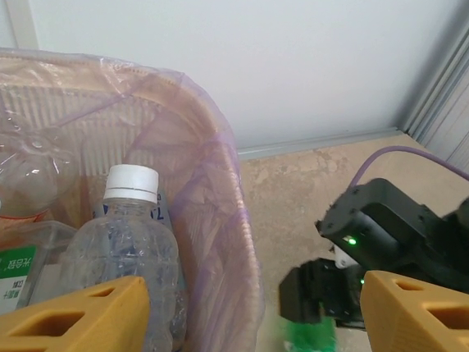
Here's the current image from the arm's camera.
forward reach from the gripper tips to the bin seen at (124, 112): 17 cm
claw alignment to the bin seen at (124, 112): left 10 cm, up 0 cm
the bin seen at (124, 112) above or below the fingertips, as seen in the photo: above
